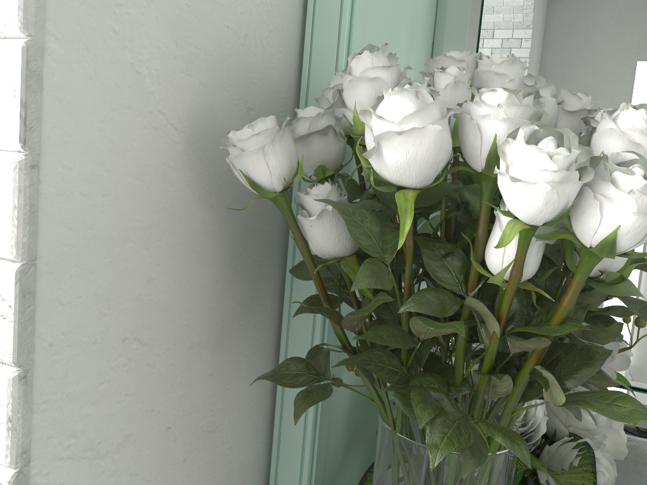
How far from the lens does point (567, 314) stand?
1.26 ft

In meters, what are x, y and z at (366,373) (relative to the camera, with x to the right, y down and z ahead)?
(0.04, 0.13, 0.48)

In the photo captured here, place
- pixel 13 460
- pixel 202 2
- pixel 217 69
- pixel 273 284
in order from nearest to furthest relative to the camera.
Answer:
pixel 13 460 < pixel 202 2 < pixel 217 69 < pixel 273 284

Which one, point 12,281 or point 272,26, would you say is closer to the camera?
point 12,281

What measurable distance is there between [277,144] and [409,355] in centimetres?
21

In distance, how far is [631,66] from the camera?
899mm

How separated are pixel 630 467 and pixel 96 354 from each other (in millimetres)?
901

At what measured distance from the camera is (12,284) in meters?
0.34

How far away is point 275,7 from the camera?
1.93 ft

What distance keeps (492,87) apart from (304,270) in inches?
9.0

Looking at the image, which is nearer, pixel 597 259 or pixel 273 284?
pixel 597 259

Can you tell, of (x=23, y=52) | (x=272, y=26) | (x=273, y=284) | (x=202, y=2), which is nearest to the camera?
(x=23, y=52)

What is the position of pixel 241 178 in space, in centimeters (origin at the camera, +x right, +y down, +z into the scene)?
(-6, -3, 43)

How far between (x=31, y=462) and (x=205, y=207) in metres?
0.24

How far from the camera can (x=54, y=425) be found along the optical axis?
38 cm

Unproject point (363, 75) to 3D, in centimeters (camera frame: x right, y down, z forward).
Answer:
(3, -11, 42)

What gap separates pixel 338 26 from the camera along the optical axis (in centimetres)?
63

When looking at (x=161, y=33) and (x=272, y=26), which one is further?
(x=272, y=26)

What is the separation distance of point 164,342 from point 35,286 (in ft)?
0.49

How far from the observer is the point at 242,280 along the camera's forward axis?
1.95 ft

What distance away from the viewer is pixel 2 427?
0.35 meters

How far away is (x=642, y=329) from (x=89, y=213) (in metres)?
0.88

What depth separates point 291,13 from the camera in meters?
0.62
